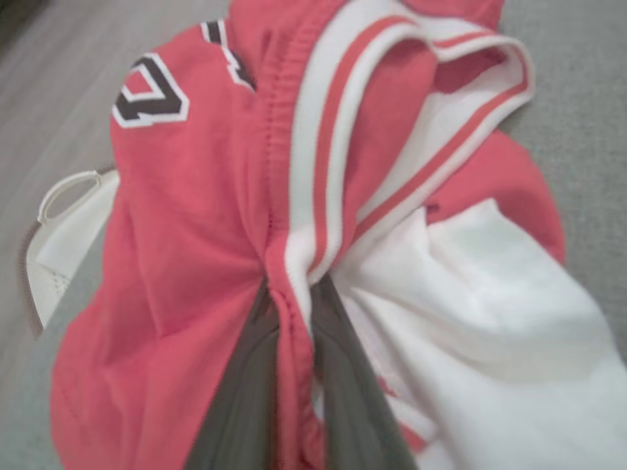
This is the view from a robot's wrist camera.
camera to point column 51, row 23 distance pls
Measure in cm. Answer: 97.6 centimetres
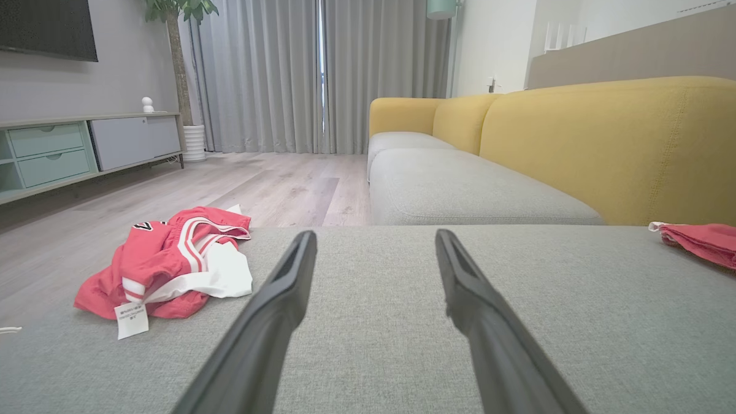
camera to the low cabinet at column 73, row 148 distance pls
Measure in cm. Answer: 168.3 centimetres
